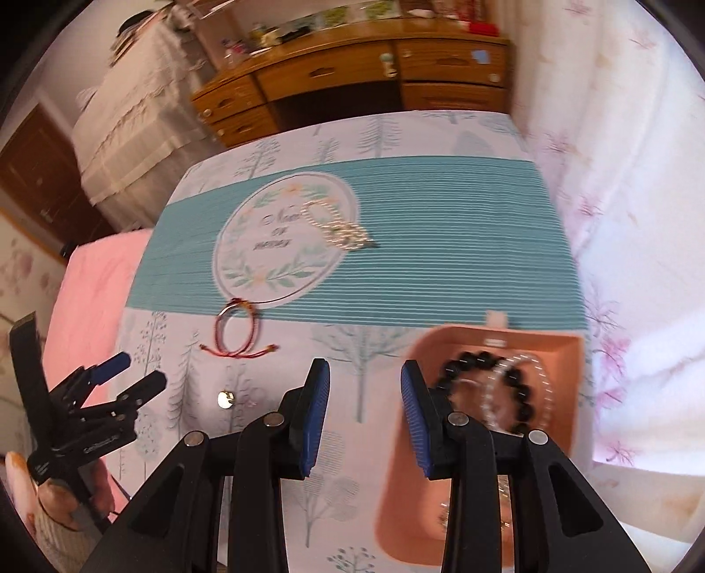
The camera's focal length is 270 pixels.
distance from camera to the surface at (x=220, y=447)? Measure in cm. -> 6.5 centimeters.
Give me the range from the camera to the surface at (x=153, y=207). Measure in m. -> 1.224 meters.
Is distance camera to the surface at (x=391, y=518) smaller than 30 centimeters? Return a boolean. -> True
